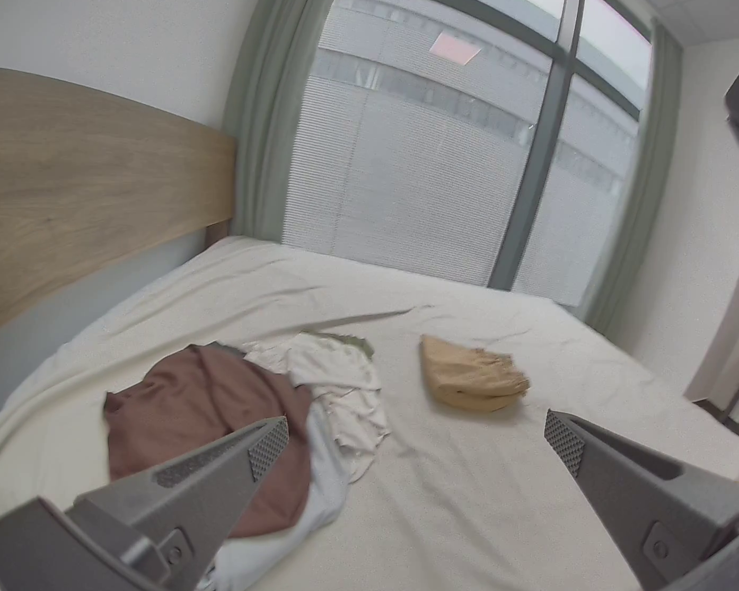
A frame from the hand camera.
**Question:** Give the 3D distance separating pixel <594, 203> and pixel <550, 51>. In inches, please.
**Answer:** 42.6 in

**Question:** Depth reading at pixel <563, 186> (inches)?
**Answer:** 55.4 in

**Question:** Need depth of pixel <240, 175> from the camera. In inches, please.
**Answer:** 47.0 in

**Question:** What's the distance to pixel <204, 375> from the camera position (inches)?
**Answer:** 15.8 in

**Question:** Measured from the camera, is pixel <594, 203> farther than pixel <318, 496>?
**Answer:** Yes

**Question:** Does pixel <530, 216> lie beyond 34 in of the camera?
**Answer:** Yes

**Question:** Find the depth of pixel <550, 51>. In inches, please.
**Answer:** 43.1 in

**Question:** Give the 3D distance separating pixel <563, 186> and pixel <530, 216>. In inches, please.
**Answer:** 14.4 in

